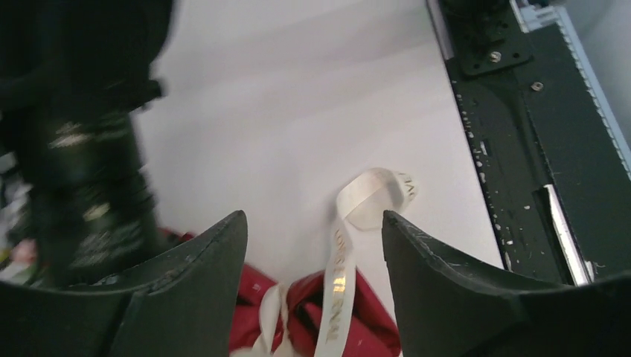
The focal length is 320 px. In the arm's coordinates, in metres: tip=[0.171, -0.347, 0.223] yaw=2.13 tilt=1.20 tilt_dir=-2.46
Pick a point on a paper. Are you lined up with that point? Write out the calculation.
Paper: pixel (365, 323)
Where the gripper would land if it went straight down: (375, 251)
Error right in the image ≈ -0.006 m
Error up in the image ≈ -0.066 m
Image right, in the arm's axes = (cos(yaw), sin(yaw)) = (cos(2.13), sin(2.13)) = (-0.531, 0.848)
Image up, in the arm's axes = (-sin(yaw), cos(yaw)) = (-0.848, -0.531)
Move = error right · image right + error up · image up = -0.006 · (-0.531, 0.848) + (-0.066) · (-0.848, -0.531) = (0.059, 0.030) m
Goal = tip + move = (0.171, -0.347) + (0.059, 0.030) = (0.230, -0.317) m
Distance to move = √(0.059² + 0.030²) = 0.066 m
Lined up (within 0.02 m)? 0.066 ≥ 0.02, so no
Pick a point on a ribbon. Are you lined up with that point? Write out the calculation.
Ribbon: pixel (338, 276)
Where the gripper would land if it went straight down: (375, 251)
Error right in the image ≈ -0.019 m
Error up in the image ≈ -0.026 m
Image right, in the arm's axes = (cos(yaw), sin(yaw)) = (cos(2.13), sin(2.13)) = (-0.531, 0.848)
Image up, in the arm's axes = (-sin(yaw), cos(yaw)) = (-0.848, -0.531)
Move = error right · image right + error up · image up = -0.019 · (-0.531, 0.848) + (-0.026) · (-0.848, -0.531) = (0.032, -0.002) m
Goal = tip + move = (0.171, -0.347) + (0.032, -0.002) = (0.203, -0.349) m
Distance to move = √(0.032² + (-0.002)²) = 0.032 m
Lined up (within 0.02 m)? 0.032 ≥ 0.02, so no
